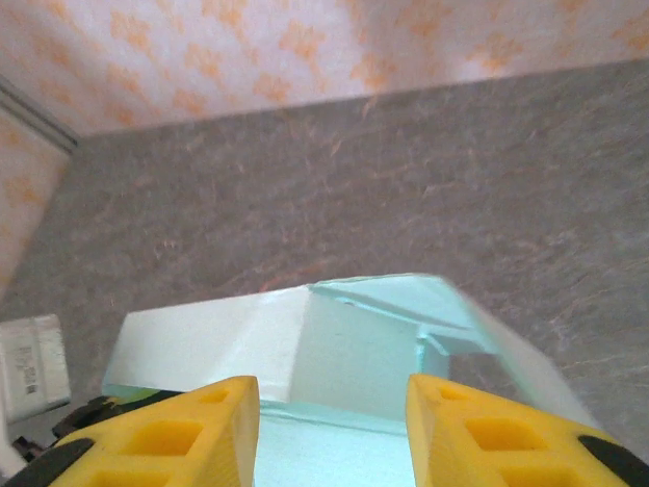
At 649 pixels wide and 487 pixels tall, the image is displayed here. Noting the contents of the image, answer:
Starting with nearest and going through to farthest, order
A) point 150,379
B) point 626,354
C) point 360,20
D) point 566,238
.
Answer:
point 150,379 → point 626,354 → point 566,238 → point 360,20

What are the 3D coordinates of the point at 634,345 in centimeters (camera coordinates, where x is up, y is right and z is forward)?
(-8.3, 25.2, 32.3)

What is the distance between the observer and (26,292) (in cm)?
60.9

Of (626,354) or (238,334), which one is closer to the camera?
(238,334)

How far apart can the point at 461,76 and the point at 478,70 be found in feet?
0.069

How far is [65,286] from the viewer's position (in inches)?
23.02

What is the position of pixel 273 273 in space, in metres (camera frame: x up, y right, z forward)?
(-0.034, -0.059, 0.473)

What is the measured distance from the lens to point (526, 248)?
0.386 m

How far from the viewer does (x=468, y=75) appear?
1.595 feet

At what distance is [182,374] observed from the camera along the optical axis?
16.9cm

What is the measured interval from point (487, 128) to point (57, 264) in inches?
24.69

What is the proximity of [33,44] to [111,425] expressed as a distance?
679 mm

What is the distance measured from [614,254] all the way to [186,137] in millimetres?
577

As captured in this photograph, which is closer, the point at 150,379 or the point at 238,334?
the point at 238,334

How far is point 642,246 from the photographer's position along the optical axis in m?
0.352

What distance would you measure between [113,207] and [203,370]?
547 millimetres

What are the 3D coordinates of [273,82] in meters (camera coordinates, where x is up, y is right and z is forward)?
(0.218, -0.070, 0.551)

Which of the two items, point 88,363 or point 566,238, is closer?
point 566,238

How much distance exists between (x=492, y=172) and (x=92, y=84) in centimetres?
58.4

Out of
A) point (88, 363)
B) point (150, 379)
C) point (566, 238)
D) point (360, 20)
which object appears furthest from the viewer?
point (88, 363)

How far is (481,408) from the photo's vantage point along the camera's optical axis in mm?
73

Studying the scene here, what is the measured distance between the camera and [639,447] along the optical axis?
0.297 metres

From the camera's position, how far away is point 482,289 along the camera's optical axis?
385 millimetres
